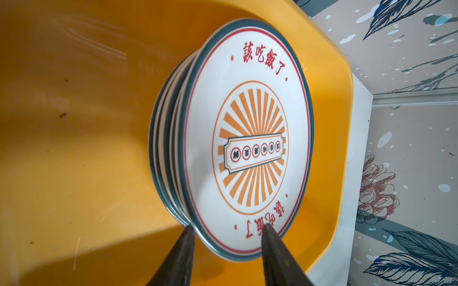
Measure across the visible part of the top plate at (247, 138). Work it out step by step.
Actual size ≈ 17.8 cm
Edge pixels: (238, 260), (252, 19)
Size in pixels = sqrt((252 - 238)^2 + (260 - 19)^2) = 241 px
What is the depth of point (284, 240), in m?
0.23
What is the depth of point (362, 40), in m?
0.34
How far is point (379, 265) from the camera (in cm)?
61.0
